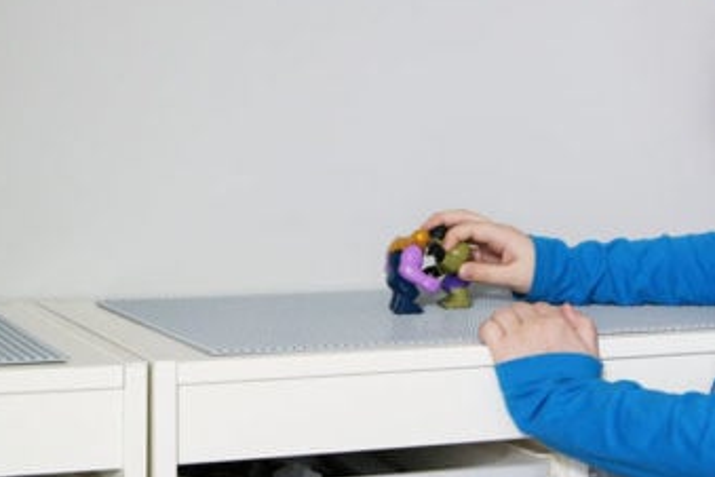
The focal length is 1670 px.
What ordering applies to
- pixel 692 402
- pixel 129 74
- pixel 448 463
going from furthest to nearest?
pixel 129 74
pixel 448 463
pixel 692 402

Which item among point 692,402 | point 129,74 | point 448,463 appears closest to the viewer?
point 692,402

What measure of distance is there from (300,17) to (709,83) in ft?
1.57

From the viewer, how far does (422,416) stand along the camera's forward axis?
1197mm

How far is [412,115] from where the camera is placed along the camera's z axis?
1.69m

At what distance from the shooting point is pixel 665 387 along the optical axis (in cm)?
128

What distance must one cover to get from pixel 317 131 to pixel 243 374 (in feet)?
1.82

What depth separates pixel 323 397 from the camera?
116 cm

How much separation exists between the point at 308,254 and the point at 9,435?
0.61 meters

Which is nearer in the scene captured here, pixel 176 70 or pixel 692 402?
pixel 692 402

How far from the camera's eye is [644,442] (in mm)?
1123

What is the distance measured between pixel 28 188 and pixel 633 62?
2.16ft

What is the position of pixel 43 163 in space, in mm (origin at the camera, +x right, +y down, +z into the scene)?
(-292, -70, 1564)

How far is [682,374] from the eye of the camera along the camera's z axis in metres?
1.28

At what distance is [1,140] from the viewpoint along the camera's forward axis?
61.0 inches

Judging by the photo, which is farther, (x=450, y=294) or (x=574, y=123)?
(x=574, y=123)

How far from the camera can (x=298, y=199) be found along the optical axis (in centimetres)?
165

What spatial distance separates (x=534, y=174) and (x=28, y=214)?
1.73 ft

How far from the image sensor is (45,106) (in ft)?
5.12

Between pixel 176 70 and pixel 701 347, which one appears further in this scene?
pixel 176 70

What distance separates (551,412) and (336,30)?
1.98 ft

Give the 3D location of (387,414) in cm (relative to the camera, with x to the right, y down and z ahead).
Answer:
(2, 12, 119)

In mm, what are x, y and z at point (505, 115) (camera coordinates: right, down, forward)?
(154, -128, 1732)
